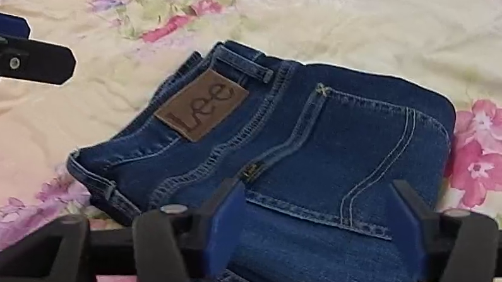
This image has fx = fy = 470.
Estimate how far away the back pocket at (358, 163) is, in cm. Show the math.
Physical size ≈ 12.6 cm
Edge pixels: (282, 143), (438, 185)
Size in pixels = sqrt((438 - 282)^2 + (185 - 143)^2) = 162 px
Depth = focal length * physical size / size in pixels = 470 * 12.6 / 162 = 36.6 cm
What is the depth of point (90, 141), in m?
0.403
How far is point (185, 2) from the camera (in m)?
0.632
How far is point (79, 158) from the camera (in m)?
0.326
